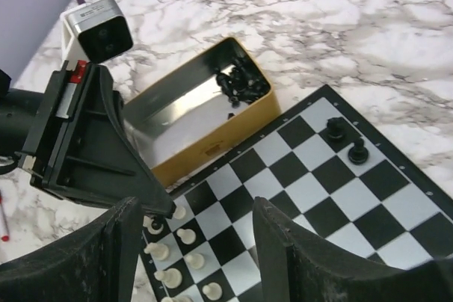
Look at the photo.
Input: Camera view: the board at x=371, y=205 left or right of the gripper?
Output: The lateral correction needed for the board at x=371, y=205 is to the right.
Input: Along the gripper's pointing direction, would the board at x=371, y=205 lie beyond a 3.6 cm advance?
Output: yes
